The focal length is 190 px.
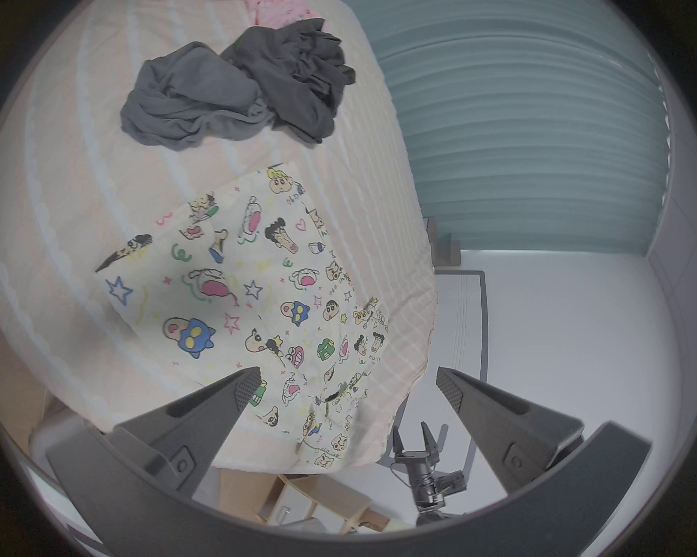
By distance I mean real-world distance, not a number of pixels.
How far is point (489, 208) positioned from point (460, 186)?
31.6cm

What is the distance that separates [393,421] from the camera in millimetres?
823

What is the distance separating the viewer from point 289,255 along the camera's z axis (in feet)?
0.968

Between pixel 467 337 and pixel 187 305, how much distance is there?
1.360 m

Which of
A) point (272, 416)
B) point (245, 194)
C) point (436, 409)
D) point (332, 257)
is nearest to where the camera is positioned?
point (245, 194)

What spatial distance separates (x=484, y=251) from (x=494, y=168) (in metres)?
0.776

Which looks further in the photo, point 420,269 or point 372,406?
point 420,269

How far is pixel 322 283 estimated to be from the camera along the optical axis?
363 millimetres

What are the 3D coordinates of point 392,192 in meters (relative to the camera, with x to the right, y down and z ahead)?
(0.184, -0.354, 0.722)

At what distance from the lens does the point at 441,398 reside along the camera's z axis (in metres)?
0.868

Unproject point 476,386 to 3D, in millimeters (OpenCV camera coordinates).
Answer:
(52, 44, 60)

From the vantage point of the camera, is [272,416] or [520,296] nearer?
[272,416]

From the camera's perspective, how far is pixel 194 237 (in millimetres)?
155

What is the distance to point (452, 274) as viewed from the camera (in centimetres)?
148.0

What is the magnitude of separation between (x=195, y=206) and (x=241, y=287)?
0.375 ft

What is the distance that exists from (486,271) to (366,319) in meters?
1.432

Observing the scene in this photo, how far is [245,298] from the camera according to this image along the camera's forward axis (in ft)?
0.717

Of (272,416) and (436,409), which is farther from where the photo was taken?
(436,409)

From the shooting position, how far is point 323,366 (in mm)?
371

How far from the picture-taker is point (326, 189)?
1.229ft

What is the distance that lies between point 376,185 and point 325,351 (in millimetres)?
538

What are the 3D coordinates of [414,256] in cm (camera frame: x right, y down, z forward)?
(35.9, -12.0, 98.5)

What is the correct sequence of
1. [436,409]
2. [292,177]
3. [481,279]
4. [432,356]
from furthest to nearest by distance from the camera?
1. [481,279]
2. [432,356]
3. [436,409]
4. [292,177]
